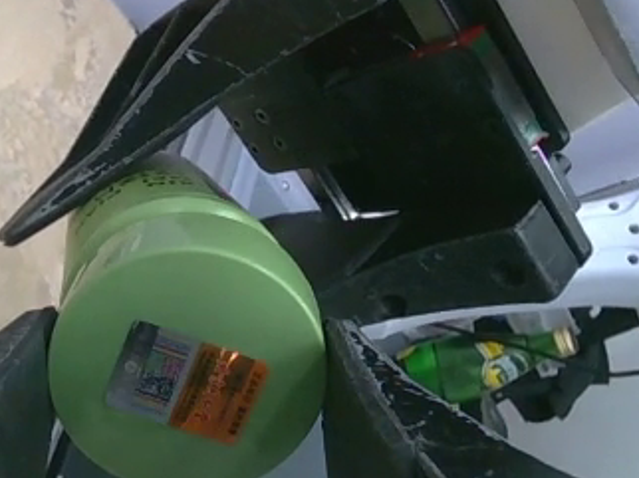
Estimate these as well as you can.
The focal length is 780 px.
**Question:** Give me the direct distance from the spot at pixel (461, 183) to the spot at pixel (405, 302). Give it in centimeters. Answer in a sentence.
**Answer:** The distance from the spot at pixel (461, 183) to the spot at pixel (405, 302) is 3.3 cm.

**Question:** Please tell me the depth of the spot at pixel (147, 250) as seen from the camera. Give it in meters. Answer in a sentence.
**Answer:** The distance from the camera to the spot at pixel (147, 250) is 0.126 m.

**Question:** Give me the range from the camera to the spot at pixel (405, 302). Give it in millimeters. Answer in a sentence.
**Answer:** The camera sees the spot at pixel (405, 302) at a depth of 200 mm.

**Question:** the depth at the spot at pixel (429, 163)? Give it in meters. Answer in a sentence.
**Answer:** Relative to the camera, the spot at pixel (429, 163) sits at a depth of 0.196 m.

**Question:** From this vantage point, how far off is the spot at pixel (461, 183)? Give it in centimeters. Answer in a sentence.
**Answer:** The spot at pixel (461, 183) sits 19.4 cm from the camera.

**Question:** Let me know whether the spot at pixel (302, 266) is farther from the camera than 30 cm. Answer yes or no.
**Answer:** no

